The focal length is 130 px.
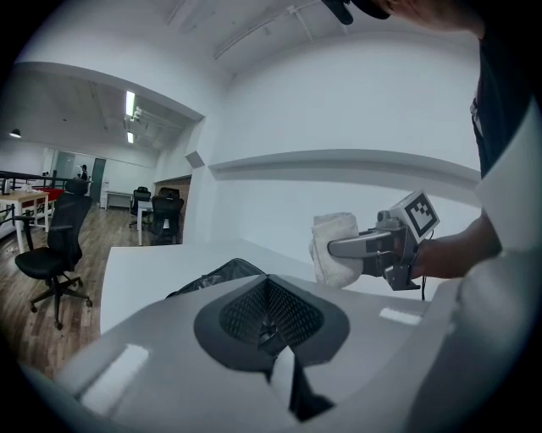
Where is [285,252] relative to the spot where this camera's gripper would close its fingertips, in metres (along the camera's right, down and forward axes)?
(0.136, 0.242, 0.852)

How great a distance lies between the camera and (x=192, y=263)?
0.56 meters

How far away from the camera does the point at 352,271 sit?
0.603ft

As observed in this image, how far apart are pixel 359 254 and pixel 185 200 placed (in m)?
2.70

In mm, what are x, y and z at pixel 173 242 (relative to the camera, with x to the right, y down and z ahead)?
(-1798, 535, 2102)

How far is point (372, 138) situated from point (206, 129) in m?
1.70

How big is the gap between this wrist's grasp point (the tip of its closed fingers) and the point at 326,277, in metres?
0.13

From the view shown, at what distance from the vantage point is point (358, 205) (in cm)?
70.4

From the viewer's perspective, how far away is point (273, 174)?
1082 mm

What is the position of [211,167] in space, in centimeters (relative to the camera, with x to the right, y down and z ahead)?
(-70.0, -58.7, 147.9)

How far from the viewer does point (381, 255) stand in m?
0.16

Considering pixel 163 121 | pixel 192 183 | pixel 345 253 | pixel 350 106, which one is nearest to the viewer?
pixel 345 253

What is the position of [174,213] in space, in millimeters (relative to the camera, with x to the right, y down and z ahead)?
(-1541, -16, 1870)

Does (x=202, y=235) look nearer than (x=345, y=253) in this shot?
No

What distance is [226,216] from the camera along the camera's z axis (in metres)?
1.40

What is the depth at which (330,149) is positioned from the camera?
0.66 m

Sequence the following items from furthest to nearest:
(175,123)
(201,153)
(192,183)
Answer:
(175,123)
(192,183)
(201,153)

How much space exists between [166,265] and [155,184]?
232.82 inches

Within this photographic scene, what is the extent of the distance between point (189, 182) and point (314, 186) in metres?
2.28

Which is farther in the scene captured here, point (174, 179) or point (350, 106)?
point (174, 179)

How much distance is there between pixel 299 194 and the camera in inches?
36.88

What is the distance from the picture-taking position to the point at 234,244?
3.321 feet

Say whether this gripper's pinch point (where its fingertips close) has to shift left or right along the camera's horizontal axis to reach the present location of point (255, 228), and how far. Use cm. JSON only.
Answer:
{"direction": "left", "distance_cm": 11.6}

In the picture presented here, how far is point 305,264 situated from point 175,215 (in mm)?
2140

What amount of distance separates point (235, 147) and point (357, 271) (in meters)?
1.32

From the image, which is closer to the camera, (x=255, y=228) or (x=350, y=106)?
(x=350, y=106)

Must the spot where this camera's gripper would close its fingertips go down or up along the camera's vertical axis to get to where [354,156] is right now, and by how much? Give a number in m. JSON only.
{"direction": "up", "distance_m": 0.413}
